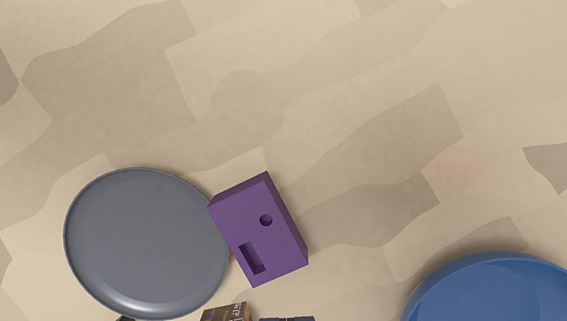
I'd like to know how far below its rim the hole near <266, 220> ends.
0.010 m
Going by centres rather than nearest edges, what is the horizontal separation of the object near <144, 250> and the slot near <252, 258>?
0.101 m
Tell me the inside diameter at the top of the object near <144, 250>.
0.152 m
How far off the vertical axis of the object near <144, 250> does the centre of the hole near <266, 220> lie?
0.120 m
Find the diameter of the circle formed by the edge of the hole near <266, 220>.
0.011 m
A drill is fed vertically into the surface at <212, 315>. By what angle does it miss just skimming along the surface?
0°
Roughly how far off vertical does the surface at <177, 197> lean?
90°
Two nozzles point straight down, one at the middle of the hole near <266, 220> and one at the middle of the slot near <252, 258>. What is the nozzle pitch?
0.037 m
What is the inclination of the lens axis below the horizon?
76°
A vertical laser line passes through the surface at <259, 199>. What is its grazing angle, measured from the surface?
90°
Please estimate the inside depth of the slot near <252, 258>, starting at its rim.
0.014 m
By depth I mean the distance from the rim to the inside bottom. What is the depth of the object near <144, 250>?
0.009 m
